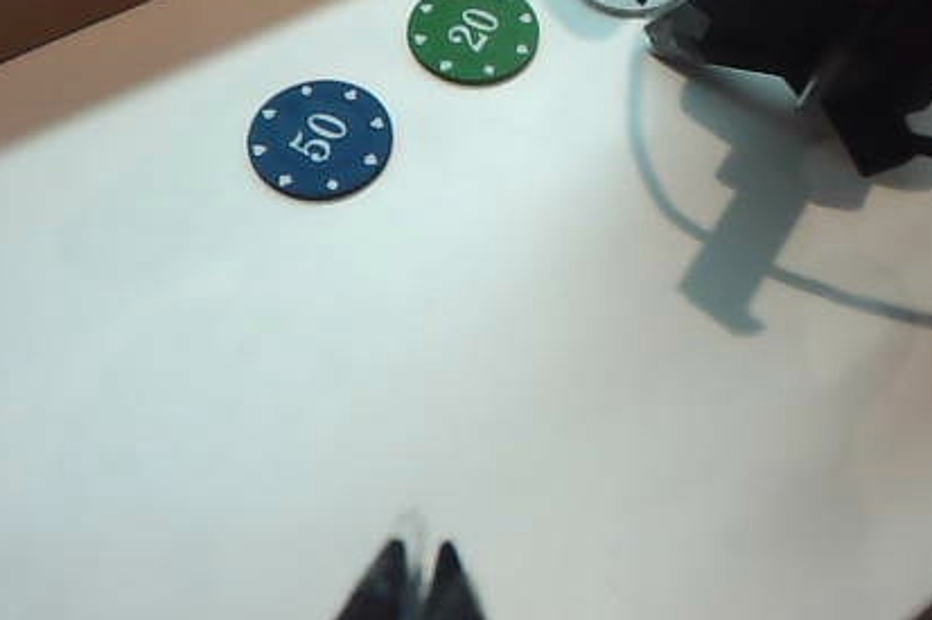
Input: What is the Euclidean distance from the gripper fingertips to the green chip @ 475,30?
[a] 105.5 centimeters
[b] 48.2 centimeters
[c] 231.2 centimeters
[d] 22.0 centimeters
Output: d
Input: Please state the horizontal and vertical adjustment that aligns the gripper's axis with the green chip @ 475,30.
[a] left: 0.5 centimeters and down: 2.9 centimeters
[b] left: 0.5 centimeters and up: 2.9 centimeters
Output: a
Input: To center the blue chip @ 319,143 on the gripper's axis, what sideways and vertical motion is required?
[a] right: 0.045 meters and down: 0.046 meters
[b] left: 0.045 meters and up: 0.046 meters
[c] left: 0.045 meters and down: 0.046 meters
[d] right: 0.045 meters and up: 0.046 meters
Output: c
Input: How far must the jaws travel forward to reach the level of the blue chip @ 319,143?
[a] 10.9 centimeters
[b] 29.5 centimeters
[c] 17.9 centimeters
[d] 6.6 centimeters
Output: c
